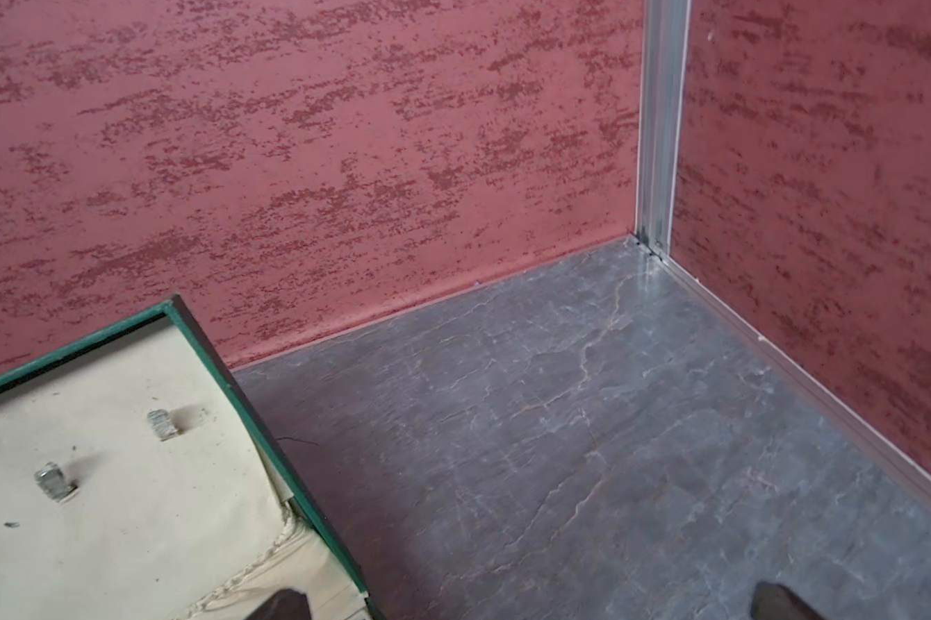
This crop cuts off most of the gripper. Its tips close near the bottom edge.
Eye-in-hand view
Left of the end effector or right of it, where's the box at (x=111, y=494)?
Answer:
left
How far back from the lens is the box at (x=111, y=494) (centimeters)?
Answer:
20.6
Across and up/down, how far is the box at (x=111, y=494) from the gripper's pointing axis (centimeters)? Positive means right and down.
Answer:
[-18.3, 5.8]
